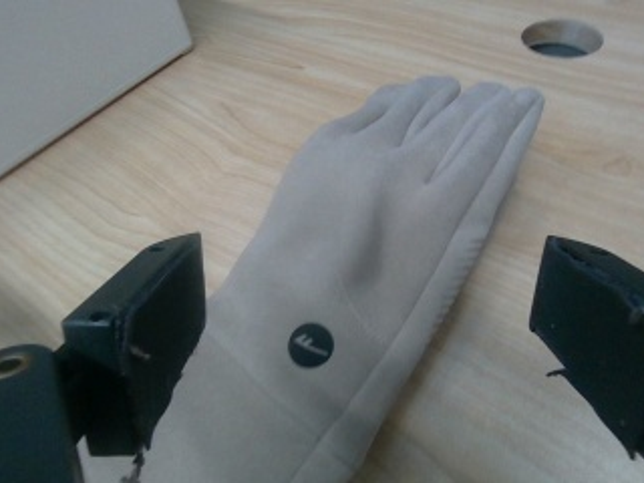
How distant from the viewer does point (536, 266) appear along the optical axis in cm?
18.8

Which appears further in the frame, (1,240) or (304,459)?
(1,240)

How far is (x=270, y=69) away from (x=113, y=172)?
12.9 centimetres

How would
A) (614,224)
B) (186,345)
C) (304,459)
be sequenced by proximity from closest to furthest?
(186,345) → (304,459) → (614,224)

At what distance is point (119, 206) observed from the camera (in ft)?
0.799

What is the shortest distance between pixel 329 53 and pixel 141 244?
0.624 feet

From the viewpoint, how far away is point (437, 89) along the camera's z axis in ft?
0.703

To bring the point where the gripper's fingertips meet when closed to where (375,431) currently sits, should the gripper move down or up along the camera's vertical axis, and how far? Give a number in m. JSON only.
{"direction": "down", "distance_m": 0.054}

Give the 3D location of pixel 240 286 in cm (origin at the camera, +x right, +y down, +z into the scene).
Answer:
(-3.0, 1.7, 16.4)

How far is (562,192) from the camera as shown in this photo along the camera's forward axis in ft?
0.692

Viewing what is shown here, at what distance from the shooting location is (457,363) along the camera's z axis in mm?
167

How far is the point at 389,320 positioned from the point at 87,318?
10.3 cm

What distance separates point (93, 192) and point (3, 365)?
0.215 meters

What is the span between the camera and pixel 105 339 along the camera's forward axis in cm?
6.5

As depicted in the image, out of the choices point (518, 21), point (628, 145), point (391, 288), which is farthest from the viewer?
point (518, 21)

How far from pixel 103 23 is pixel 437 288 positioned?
27.1 centimetres

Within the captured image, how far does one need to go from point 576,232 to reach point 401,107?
98 millimetres

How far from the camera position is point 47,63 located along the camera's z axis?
0.263 metres

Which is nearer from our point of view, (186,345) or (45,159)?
(186,345)

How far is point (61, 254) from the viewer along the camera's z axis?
22.7 centimetres

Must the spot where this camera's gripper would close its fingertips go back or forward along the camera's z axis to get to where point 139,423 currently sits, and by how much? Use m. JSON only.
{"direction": "back", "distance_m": 0.042}

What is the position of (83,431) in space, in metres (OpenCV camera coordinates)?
(-0.037, 0.030, 0.068)

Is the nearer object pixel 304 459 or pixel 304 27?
pixel 304 459

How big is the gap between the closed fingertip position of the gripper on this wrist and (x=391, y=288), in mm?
47

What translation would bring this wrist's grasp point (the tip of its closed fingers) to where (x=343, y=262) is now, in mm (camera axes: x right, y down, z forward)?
(-2, 1, 45)

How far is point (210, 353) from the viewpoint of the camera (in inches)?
5.97

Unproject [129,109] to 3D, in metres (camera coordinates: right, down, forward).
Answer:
(-0.132, -0.091, 0.301)
